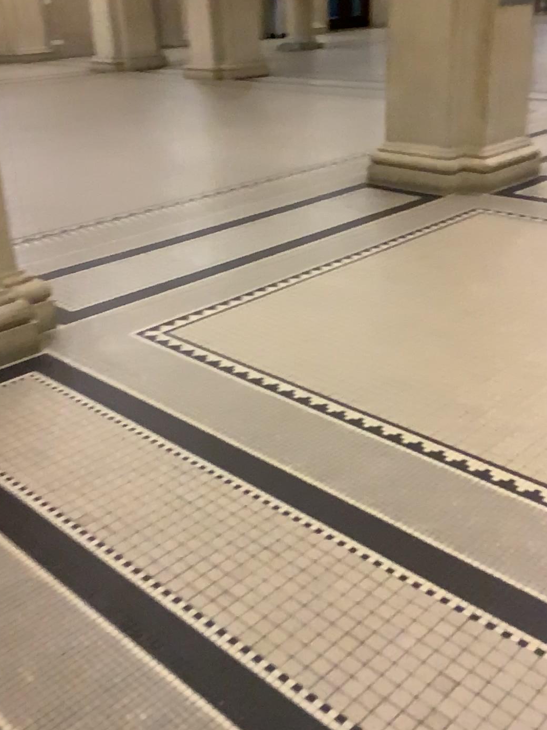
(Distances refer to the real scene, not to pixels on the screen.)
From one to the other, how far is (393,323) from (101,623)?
1953 mm

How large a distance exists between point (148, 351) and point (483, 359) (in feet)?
4.30

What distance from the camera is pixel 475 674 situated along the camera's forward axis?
175cm

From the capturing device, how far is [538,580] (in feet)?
6.57

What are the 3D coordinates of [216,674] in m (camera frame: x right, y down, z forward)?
(-0.12, 0.65, 1.79)

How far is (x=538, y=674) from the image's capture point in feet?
5.71

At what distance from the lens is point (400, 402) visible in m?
2.86

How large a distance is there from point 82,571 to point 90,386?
107 cm

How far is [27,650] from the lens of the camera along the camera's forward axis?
6.17ft

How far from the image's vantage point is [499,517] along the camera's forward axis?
7.35 feet

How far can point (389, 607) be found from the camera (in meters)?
1.95

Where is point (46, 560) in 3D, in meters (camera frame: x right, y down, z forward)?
(-0.58, 0.50, 2.16)

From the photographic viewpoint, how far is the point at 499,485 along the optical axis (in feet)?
7.80

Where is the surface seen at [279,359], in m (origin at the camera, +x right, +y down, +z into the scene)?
(0.02, -0.02, 3.22)

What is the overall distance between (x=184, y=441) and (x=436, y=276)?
72.6 inches

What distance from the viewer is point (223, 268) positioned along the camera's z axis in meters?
4.23

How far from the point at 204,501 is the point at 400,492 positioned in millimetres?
560
